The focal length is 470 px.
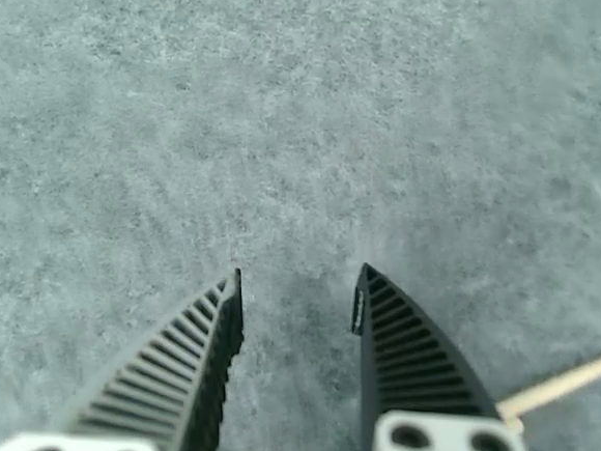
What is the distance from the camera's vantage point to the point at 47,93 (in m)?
0.175

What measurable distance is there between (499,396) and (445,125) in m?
0.101

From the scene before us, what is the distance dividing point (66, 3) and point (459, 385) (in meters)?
0.199

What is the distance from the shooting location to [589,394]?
156 mm

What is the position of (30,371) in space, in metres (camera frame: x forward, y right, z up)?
(0.153, -0.089, -0.048)

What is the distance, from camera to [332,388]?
16.0 cm

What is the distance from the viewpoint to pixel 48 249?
0.525ft

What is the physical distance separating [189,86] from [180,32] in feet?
0.082

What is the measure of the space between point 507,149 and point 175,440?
164mm

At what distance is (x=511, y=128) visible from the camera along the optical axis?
0.629ft

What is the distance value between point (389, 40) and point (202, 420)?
0.171 meters

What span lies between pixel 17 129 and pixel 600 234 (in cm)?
21.6

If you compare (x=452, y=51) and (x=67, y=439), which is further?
(x=452, y=51)

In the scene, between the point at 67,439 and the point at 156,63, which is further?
the point at 156,63

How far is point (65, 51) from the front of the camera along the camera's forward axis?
0.182 metres

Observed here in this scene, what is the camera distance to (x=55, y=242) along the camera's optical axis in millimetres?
161

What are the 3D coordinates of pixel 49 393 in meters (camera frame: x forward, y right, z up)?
(0.152, -0.082, -0.055)

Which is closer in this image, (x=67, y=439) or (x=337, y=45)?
(x=67, y=439)

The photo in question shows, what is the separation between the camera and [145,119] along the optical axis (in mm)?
176

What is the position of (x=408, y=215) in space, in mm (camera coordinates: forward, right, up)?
(177, 40, 4)

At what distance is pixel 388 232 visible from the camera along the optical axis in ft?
0.572
